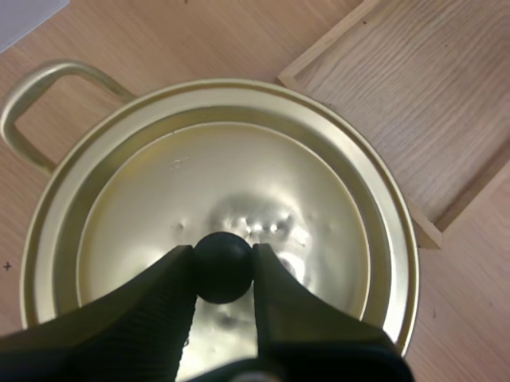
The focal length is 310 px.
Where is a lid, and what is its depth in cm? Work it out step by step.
Location: (245, 158)
Edges: (43, 196), (410, 222)
Apparent span = √((410 − 43)² + (222 − 196)²) = 368 px
Real span ≈ 16.4 cm
Distance from the camera = focal length × real span / apparent span = 310 × 16.4 / 368 = 13.8 cm
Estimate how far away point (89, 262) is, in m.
0.14
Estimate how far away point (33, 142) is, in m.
0.21
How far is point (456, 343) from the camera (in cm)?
22.0
